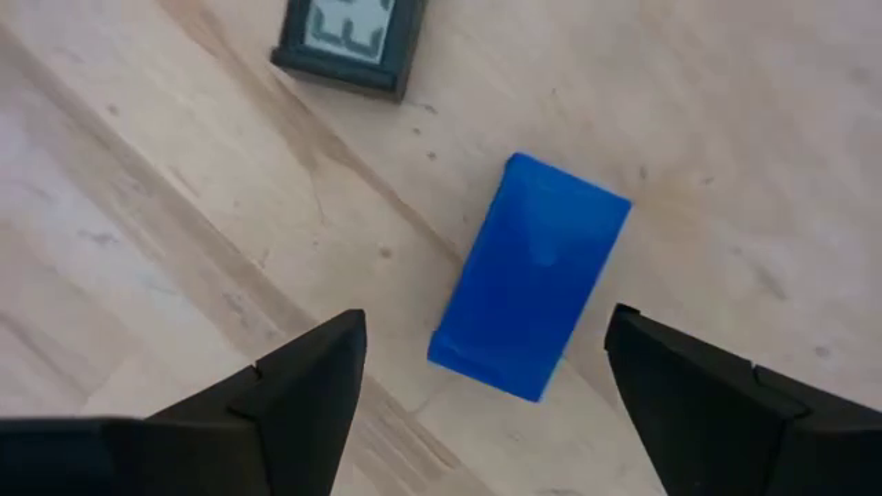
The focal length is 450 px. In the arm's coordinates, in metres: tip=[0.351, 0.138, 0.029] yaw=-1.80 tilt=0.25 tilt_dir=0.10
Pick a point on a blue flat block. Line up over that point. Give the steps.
Blue flat block: at (531, 277)
Spot straight below the gripper: (486, 307)
Error right in the picture ~ 0.013 m
Error up in the picture ~ 0.009 m
Picture right, in the arm's axes = (cos(yaw), sin(yaw)) = (cos(-1.80), sin(-1.80)) = (-0.227, -0.974)
Picture up, in the arm's axes = (-sin(yaw), cos(yaw)) = (0.974, -0.227)
Move = error right * picture right + error up * picture up = 0.013 * (-0.227, -0.974) + 0.009 * (0.974, -0.227) = (0.006, -0.015) m
New position = tip + move = (0.351, 0.138) + (0.006, -0.015) = (0.357, 0.123) m
Distance to move = sqrt(0.006**2 + (-0.015)**2) = 0.016 m
Already lined up (within 0.02 m)? 0.016 < 0.02, so yes
